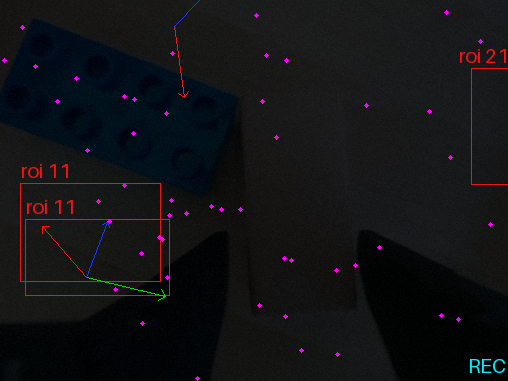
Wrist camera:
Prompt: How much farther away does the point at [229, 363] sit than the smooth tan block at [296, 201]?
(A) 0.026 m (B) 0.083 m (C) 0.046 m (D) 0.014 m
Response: (A) 0.026 m

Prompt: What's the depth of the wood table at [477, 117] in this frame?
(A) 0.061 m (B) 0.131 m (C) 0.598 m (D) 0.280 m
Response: (B) 0.131 m

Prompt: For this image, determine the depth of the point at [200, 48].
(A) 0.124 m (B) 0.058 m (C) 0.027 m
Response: (A) 0.124 m

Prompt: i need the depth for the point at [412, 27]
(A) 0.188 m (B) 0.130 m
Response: (B) 0.130 m

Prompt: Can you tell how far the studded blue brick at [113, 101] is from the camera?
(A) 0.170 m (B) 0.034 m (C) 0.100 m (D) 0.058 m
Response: (C) 0.100 m

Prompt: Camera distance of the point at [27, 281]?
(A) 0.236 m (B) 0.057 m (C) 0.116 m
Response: (C) 0.116 m

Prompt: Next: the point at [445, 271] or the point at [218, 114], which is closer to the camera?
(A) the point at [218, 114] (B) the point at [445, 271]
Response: (B) the point at [445, 271]

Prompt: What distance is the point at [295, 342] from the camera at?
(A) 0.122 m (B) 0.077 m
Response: (A) 0.122 m

